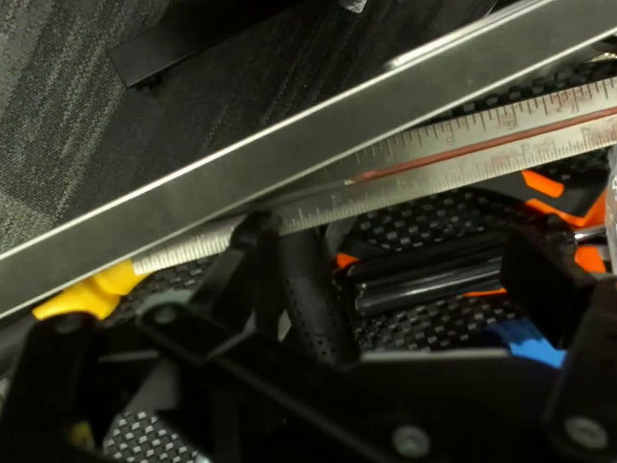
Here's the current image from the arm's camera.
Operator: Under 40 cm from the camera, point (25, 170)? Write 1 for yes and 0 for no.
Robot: 0
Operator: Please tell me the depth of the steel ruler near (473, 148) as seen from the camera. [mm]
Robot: 176 mm.
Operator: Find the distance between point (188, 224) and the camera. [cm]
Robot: 13.2 cm.
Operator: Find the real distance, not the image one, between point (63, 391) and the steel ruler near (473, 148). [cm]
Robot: 15.2 cm.
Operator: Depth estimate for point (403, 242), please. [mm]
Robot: 186 mm.
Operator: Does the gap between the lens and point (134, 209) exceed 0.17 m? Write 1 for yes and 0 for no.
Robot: 0
